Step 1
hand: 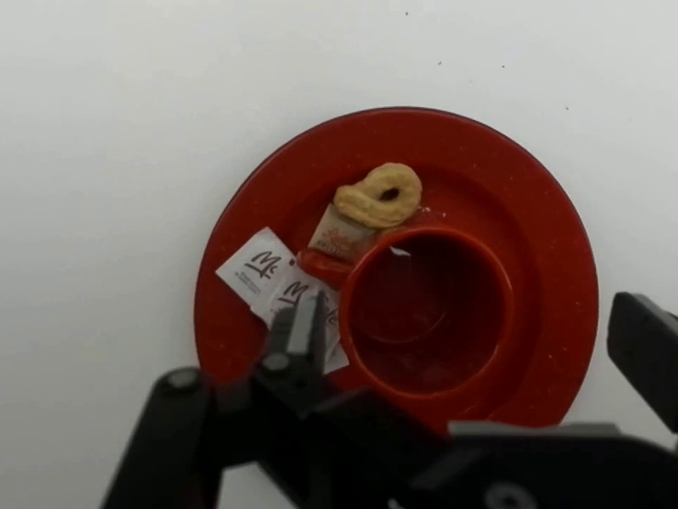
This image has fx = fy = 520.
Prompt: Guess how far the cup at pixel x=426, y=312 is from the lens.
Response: 0.340 metres

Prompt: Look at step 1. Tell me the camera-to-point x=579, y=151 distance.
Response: 0.340 metres

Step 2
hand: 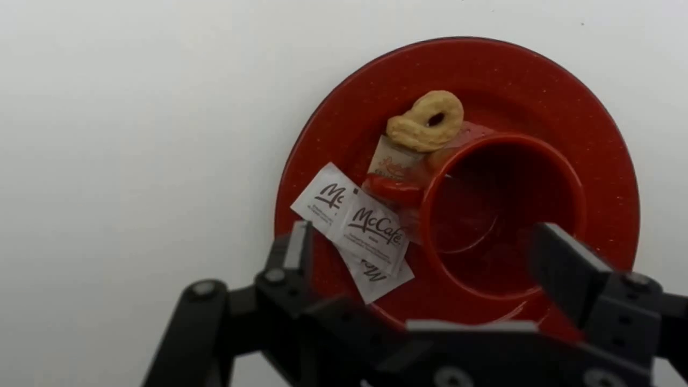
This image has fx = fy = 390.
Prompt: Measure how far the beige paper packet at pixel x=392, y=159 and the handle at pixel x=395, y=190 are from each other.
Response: 0.060 metres

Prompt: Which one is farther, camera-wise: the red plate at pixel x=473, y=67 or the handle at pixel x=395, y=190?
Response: the red plate

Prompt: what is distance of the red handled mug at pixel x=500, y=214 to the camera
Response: 0.286 metres

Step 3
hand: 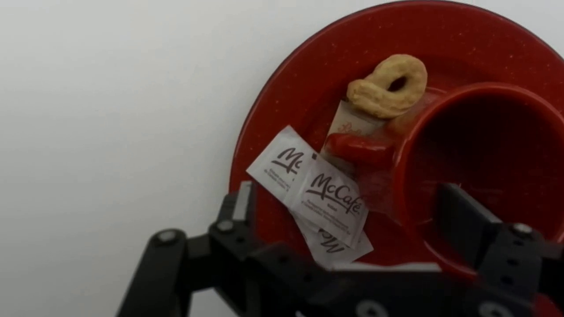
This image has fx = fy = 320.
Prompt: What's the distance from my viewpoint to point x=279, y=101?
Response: 0.207 metres

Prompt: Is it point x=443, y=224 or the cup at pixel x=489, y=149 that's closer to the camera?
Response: point x=443, y=224

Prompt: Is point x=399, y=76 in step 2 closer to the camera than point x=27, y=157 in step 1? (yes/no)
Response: yes

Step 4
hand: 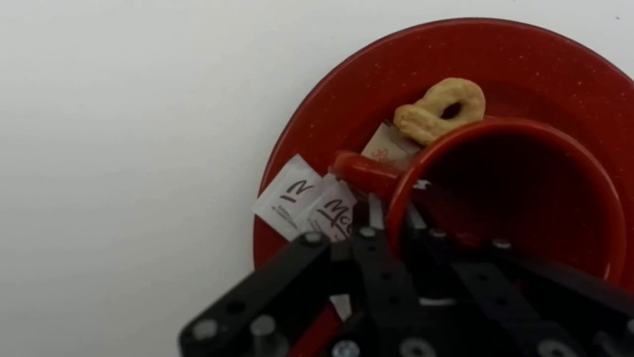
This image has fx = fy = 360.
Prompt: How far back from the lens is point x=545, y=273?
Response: 0.111 metres

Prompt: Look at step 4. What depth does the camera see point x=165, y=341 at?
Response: 0.218 metres

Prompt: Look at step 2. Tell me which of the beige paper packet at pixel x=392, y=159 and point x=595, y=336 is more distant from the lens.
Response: the beige paper packet at pixel x=392, y=159

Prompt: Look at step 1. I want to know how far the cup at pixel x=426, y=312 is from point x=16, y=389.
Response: 0.264 metres

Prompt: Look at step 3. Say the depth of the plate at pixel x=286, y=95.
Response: 0.207 metres

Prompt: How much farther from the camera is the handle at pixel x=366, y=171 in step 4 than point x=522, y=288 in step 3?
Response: 0.091 metres

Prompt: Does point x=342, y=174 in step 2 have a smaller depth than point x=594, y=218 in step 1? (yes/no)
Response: yes

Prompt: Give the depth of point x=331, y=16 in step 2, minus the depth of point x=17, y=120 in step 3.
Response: 0.054 metres

